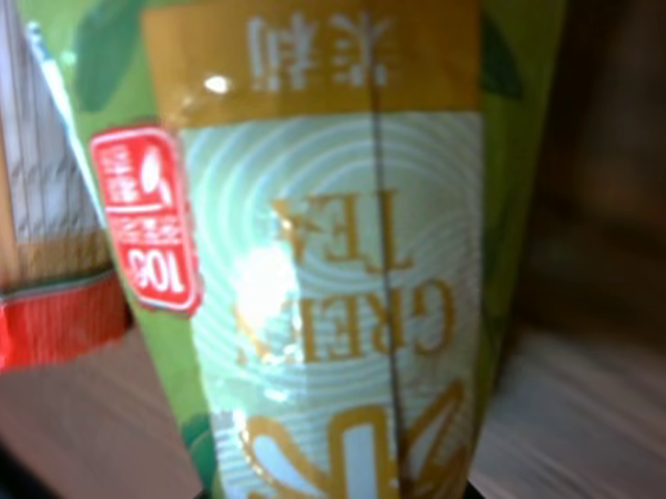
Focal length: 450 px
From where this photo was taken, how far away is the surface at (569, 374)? approx. 9.3 centimeters
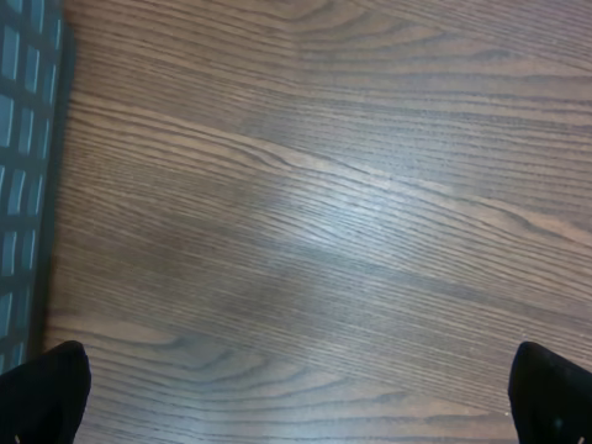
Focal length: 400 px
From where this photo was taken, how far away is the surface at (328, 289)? approx. 31.2 centimeters
